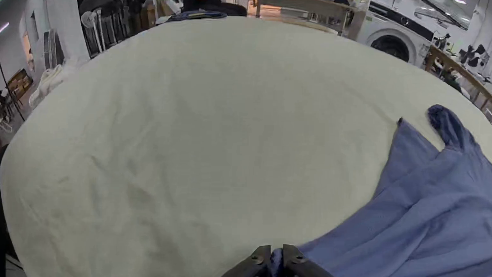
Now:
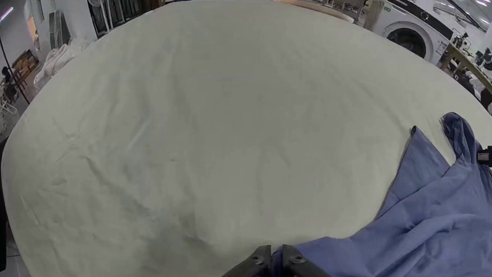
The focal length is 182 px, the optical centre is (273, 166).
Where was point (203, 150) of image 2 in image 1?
[204, 146]
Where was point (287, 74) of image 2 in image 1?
[278, 81]
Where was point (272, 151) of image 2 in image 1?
[269, 145]
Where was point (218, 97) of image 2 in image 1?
[215, 102]
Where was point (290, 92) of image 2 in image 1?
[282, 96]
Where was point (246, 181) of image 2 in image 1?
[246, 171]
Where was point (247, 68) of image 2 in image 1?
[240, 78]
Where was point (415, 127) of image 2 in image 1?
[401, 119]
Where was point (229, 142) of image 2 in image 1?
[228, 139]
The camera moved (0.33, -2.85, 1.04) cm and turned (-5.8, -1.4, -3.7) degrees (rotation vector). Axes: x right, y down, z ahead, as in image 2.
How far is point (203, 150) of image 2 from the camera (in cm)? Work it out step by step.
In image 1: (204, 146)
Lens distortion: small
Corrected for the turn = (204, 146) rotated by (5.8, 1.4, 3.7) degrees = (210, 123)
Shift in y = 123 - 150 = -27 px
Pixels from centre = 123 - 166 = -43 px
Depth = (focal length * move down - pixels from centre * move ahead) / shift = (182 * (-2.85) - (-43) * 1.04) / (-27) = (-518.7 - (-44.72)) / (-27) = -473.98 / (-27) = 17.6 cm
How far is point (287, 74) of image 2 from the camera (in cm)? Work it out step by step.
In image 1: (278, 81)
Lens distortion: too large to triangulate
Depth by eye ~ 26.0 cm
